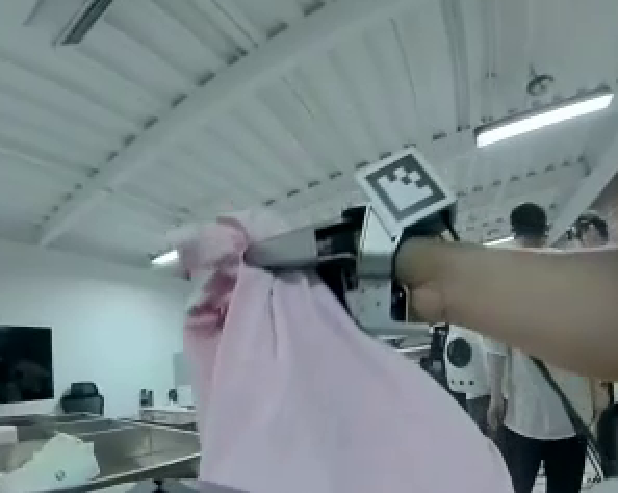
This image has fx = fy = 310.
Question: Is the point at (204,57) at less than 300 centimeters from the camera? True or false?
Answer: true

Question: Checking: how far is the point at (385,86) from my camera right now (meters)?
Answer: 2.389 meters

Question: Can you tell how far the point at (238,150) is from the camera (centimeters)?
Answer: 263.9 centimeters

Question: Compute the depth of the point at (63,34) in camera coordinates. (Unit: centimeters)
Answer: 95.5 centimeters

